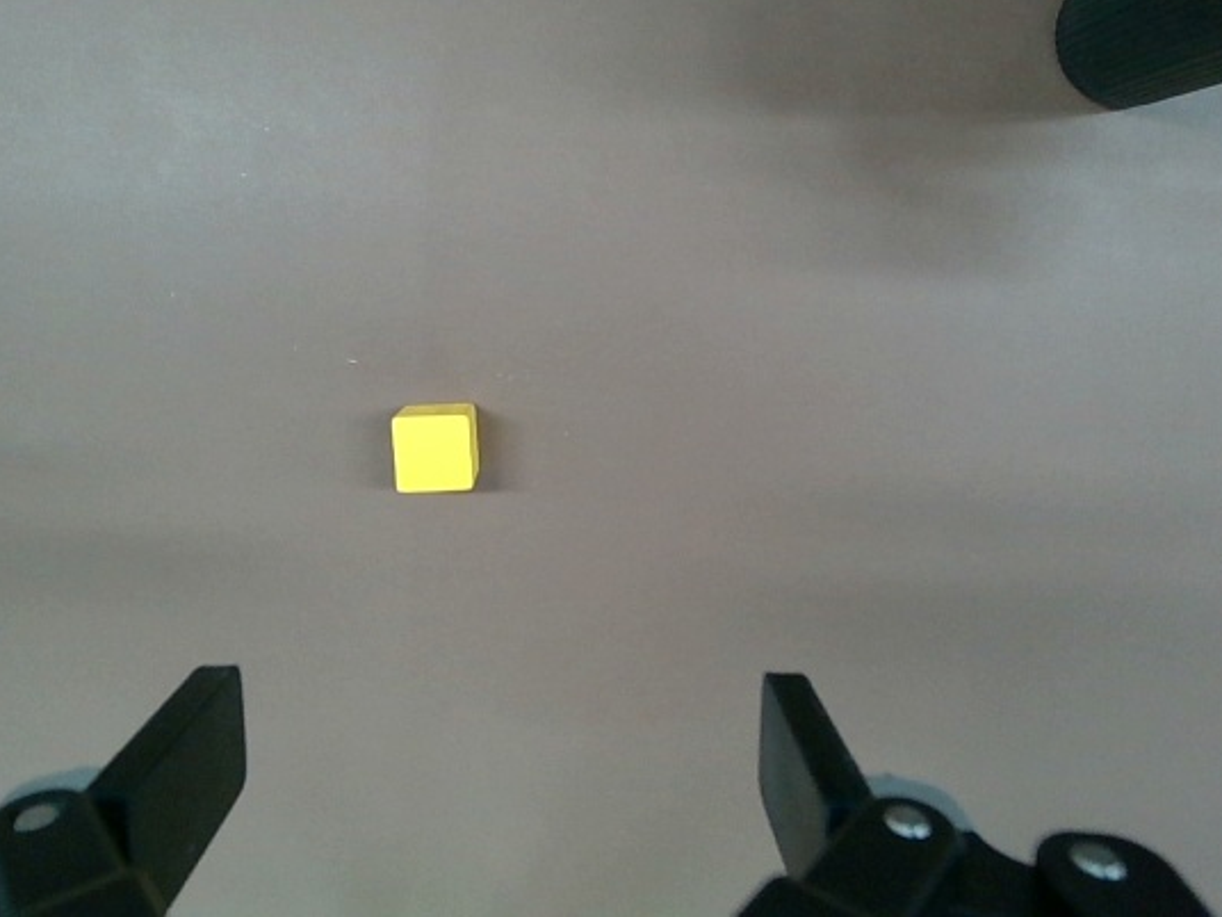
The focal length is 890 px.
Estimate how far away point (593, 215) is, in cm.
59.1
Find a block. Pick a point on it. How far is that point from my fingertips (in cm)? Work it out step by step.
Where the fingertips would meet: pixel (510, 694), depth: about 16.4 cm
Block: pixel (434, 436), depth: about 55.5 cm
Forward = object depth - fingertip depth = 55.5 - 16.4 = 39.1 cm
Right of the fingertips: about -7.4 cm
Down from the fingertips: about -2.0 cm
Total distance = sqrt(forward^2 + right^2 + down^2) = sqrt(39.1^2 + (-7.4)^2 + (-2.0)^2) = 39.8 cm
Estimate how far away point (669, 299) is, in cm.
59.7
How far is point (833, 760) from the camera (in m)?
0.118
